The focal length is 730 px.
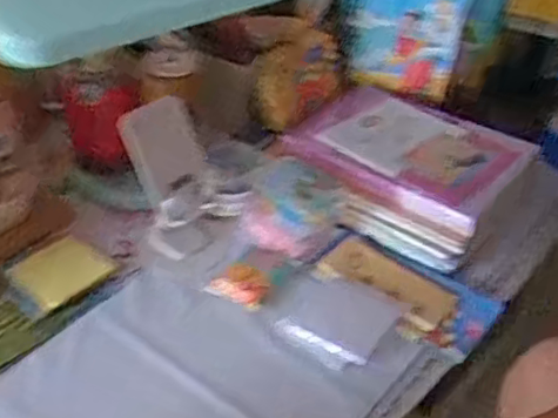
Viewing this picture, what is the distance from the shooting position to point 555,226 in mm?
790

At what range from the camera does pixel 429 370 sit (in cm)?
63.7

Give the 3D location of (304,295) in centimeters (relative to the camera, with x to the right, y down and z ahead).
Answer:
(2.4, 8.1, 68.6)

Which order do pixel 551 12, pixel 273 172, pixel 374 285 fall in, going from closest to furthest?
pixel 374 285
pixel 273 172
pixel 551 12

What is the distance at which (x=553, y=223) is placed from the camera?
788mm

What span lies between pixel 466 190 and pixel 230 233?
0.807 ft

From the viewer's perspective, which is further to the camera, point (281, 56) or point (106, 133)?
point (281, 56)

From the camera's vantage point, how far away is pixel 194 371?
0.62m

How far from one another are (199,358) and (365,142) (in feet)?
1.03

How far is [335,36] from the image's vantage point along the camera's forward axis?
0.93 metres

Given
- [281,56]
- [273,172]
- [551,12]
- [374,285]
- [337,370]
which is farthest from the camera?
[551,12]

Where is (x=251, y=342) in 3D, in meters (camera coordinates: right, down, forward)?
(-0.024, 0.119, 0.650)

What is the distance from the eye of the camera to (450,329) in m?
0.67

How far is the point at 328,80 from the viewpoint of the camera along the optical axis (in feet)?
2.98

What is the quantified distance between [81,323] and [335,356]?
8.91 inches

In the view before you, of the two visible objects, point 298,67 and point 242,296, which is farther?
point 298,67

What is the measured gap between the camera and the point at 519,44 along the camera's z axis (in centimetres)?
102.8

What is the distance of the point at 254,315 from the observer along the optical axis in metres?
0.67

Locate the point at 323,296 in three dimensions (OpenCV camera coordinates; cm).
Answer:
(4.2, 8.3, 68.7)

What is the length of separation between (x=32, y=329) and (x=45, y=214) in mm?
130

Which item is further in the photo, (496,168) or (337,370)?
(496,168)

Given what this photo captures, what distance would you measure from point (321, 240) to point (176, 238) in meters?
0.15

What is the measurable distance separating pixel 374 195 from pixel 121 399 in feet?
1.08
